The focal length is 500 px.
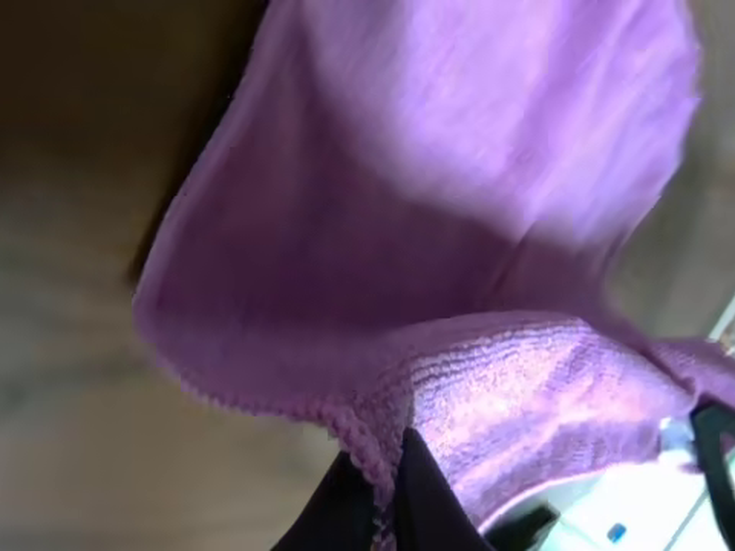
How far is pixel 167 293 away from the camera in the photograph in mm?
121

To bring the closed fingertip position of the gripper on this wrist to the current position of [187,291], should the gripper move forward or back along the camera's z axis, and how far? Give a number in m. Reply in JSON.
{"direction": "forward", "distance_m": 0.029}

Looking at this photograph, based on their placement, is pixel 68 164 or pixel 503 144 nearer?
pixel 68 164

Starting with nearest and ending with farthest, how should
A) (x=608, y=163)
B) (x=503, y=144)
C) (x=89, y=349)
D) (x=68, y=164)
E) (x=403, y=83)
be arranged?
(x=68, y=164)
(x=89, y=349)
(x=403, y=83)
(x=503, y=144)
(x=608, y=163)

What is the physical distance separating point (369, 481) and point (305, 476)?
14.3 centimetres

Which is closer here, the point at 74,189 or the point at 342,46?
the point at 74,189

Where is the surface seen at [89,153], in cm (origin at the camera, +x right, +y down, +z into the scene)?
(-5.3, -2.3, 9.6)

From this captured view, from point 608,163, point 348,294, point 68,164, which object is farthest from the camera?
point 608,163

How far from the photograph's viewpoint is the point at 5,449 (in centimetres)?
11.2

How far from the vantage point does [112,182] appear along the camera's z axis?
0.332 feet

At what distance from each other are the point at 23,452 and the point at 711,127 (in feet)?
1.445

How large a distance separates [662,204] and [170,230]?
1.213 ft

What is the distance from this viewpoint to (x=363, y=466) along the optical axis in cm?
7.6

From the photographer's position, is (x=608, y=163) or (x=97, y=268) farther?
(x=608, y=163)

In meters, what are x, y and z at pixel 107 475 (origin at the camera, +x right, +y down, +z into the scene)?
(-0.070, 0.054, 0.135)

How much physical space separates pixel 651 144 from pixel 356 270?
21.8 centimetres

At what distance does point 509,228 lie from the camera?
213 mm

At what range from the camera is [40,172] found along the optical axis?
92 millimetres

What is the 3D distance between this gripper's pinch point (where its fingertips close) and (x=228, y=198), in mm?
68

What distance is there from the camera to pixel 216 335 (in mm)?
133

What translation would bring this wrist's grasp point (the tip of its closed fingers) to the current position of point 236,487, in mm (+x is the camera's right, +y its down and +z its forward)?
(-48, 41, 81)

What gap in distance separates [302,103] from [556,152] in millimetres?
132

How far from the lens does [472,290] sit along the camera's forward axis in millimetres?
212

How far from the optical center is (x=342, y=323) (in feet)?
0.536

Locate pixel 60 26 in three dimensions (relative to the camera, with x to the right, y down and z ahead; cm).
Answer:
(-5.1, -4.2, 8.4)

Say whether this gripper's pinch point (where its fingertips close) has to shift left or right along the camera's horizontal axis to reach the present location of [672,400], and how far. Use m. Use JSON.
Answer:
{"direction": "right", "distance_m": 0.142}

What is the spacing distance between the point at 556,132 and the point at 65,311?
0.185 m
